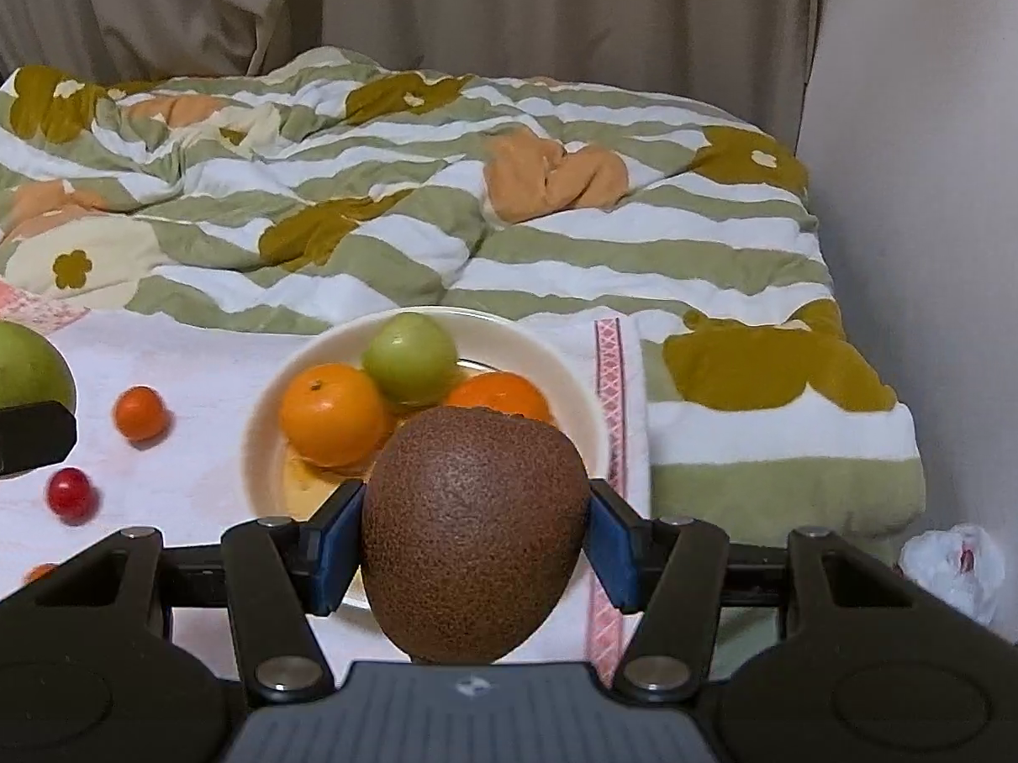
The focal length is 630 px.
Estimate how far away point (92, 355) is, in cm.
42.9
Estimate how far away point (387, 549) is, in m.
0.12
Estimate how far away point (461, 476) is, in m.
0.12
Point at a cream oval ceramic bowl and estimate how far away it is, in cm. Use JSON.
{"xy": [487, 339], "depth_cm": 39.3}
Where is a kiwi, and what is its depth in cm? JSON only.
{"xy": [477, 499], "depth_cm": 11.8}
